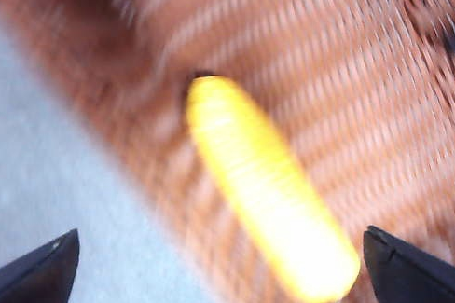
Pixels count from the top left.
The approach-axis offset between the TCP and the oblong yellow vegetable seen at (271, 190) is 14 cm.
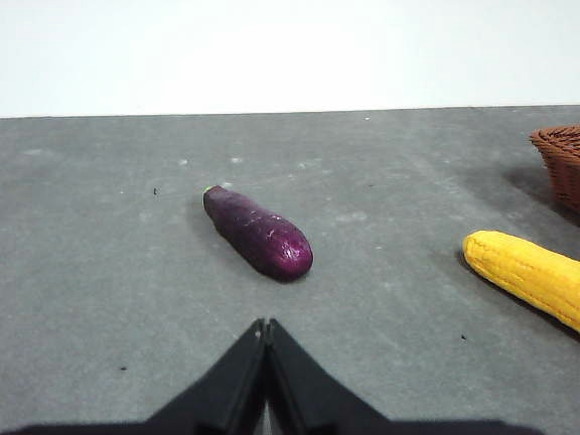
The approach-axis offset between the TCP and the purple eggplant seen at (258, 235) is 21 cm.
